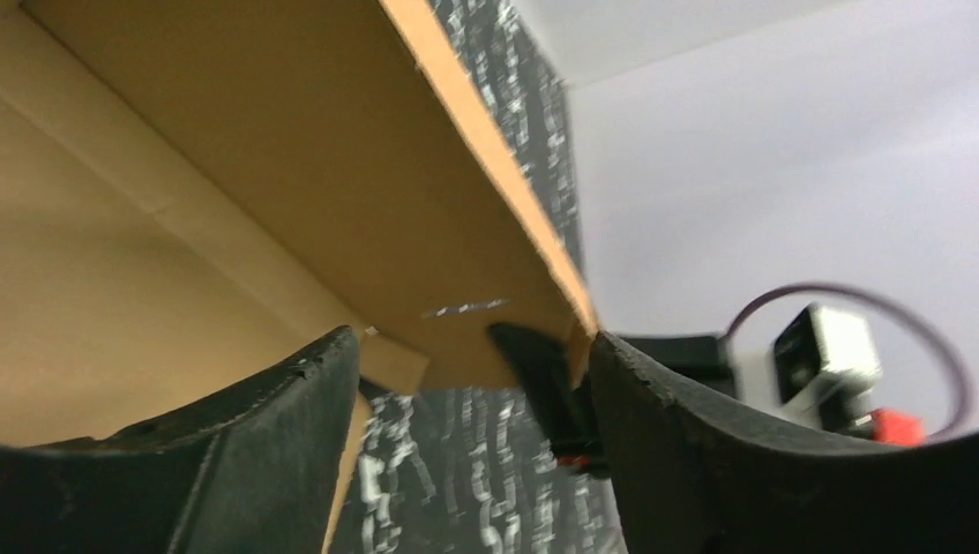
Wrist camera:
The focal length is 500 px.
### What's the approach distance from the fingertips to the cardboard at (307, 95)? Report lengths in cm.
6.2

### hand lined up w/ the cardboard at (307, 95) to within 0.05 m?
No

